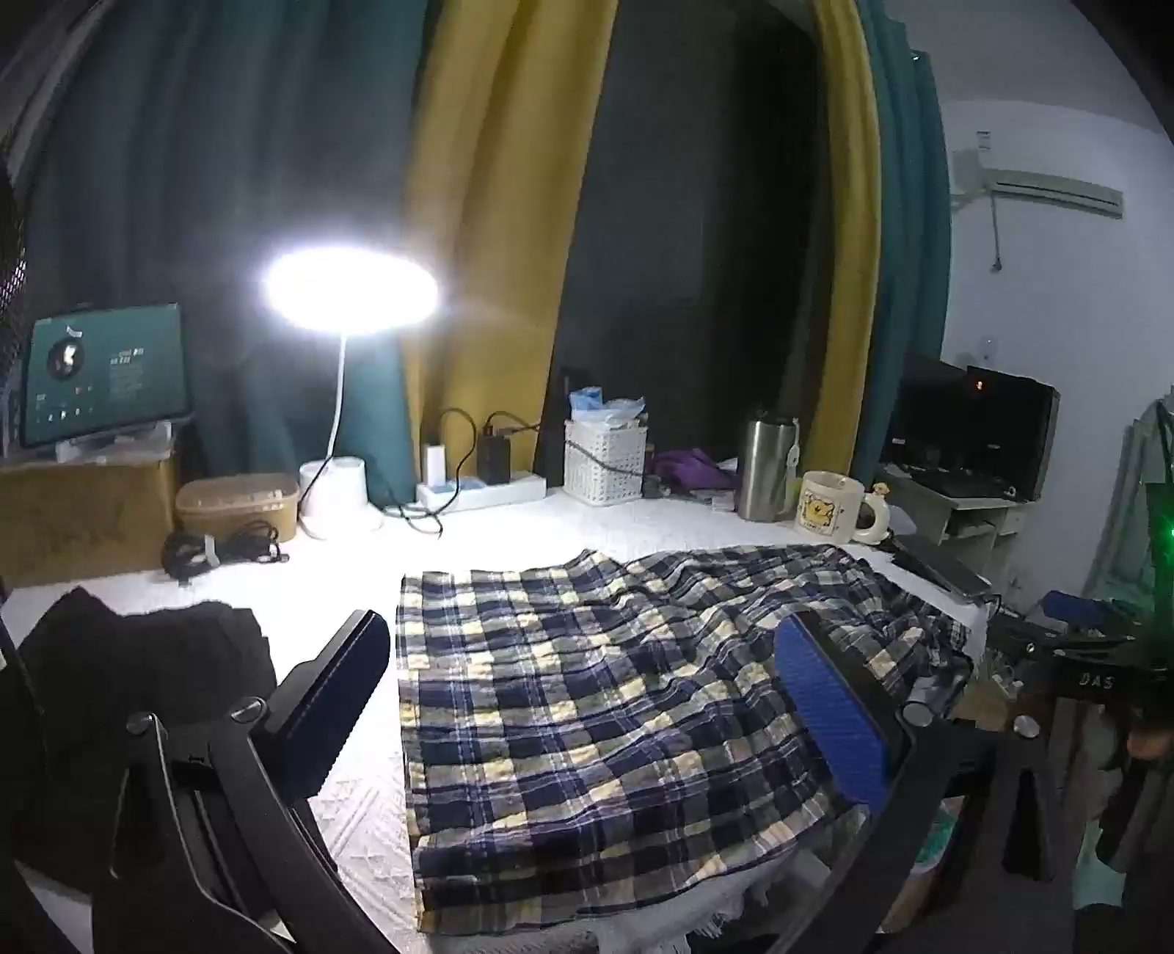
If rows were numbered upward starting from the bottom edge, which of the power strip or the lit desk lamp would be in a lower-numbered row? Answer: the power strip
Would the lit desk lamp need a longer hook than the power strip to pull it in to the camera? Answer: no
If the robot was trying to centre the lit desk lamp, did its aim overshoot to the right? Answer: yes
If the lit desk lamp were pushed to the left in the image, would it end up nearer the photo's centre? Answer: no
